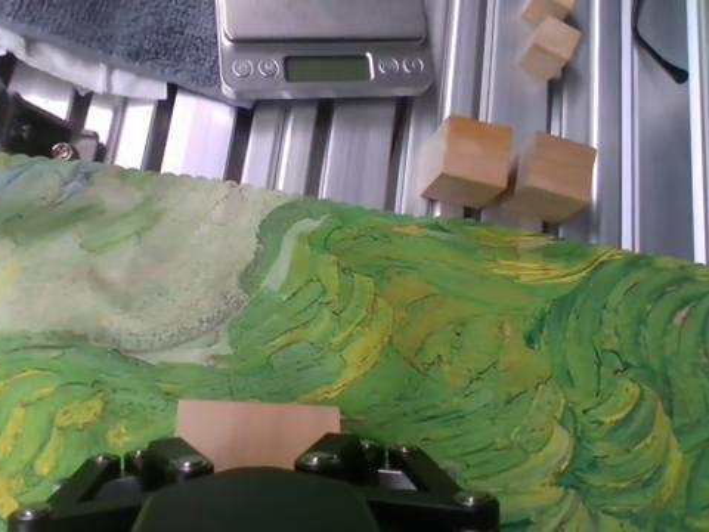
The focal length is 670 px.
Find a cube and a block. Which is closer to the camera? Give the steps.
Cube: pixel (554, 42), depth ≈ 34.4 cm
Block: pixel (466, 152), depth ≈ 30.9 cm
Compare the depths: 30.9 < 34.4
Closer: block
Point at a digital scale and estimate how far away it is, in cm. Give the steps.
Position in the image: (306, 49)
Edges: (220, 49), (429, 49)
Apparent size = 429 − 220 = 209 px
Physical size ≈ 10.5 cm
Depth = focal length × physical size ÷ apparent size = 670 × 10.5 ÷ 209 = 33.7 cm
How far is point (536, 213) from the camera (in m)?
0.330
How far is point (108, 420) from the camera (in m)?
0.287
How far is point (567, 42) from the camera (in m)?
0.343
